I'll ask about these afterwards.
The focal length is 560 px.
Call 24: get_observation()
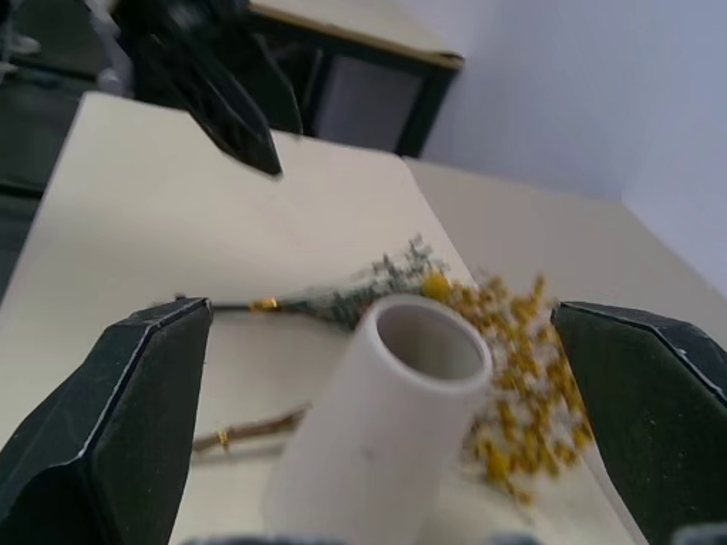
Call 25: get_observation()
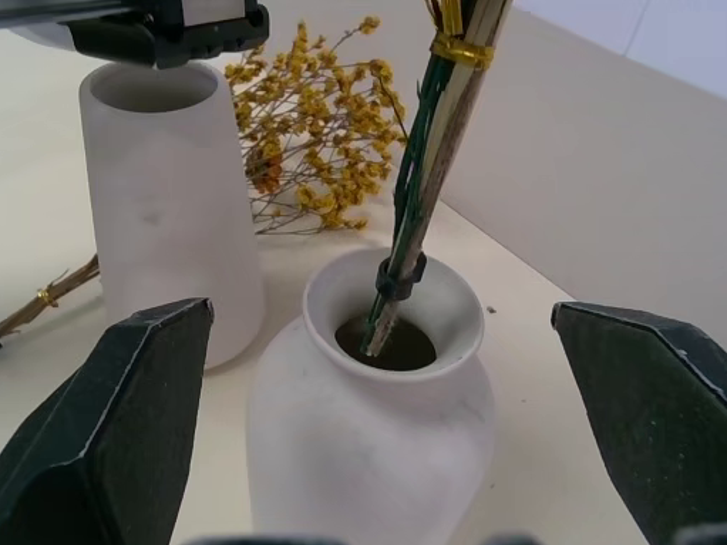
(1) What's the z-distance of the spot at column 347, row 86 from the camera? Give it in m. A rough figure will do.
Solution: 0.34
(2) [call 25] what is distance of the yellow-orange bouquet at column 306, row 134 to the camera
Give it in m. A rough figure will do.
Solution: 0.36
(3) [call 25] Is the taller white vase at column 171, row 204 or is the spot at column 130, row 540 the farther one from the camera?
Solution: taller white vase at column 171, row 204
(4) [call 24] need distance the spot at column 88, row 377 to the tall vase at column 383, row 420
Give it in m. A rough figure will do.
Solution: 0.17
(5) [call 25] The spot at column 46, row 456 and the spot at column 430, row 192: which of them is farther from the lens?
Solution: spot at column 430, row 192
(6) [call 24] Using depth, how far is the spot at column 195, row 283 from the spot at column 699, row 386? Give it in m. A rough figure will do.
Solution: 0.40
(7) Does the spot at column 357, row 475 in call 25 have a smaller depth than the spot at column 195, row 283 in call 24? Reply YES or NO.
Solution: YES
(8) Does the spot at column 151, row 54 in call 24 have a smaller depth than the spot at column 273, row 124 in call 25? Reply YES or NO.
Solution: YES
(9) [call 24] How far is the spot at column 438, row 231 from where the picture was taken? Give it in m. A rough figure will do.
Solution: 0.65
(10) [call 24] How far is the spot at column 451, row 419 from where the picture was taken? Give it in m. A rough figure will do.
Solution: 0.24
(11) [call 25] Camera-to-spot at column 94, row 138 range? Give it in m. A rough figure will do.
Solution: 0.20
